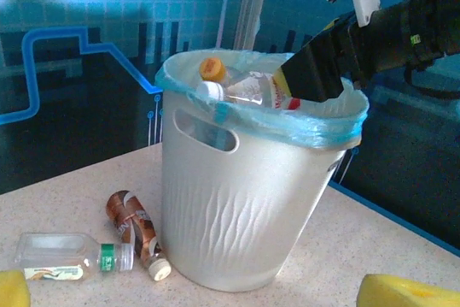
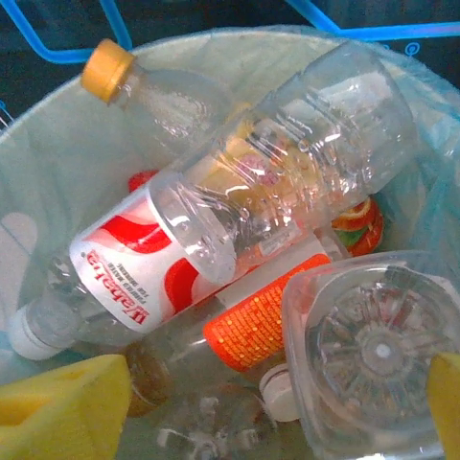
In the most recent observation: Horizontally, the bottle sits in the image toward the right.
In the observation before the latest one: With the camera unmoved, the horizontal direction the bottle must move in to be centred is right.
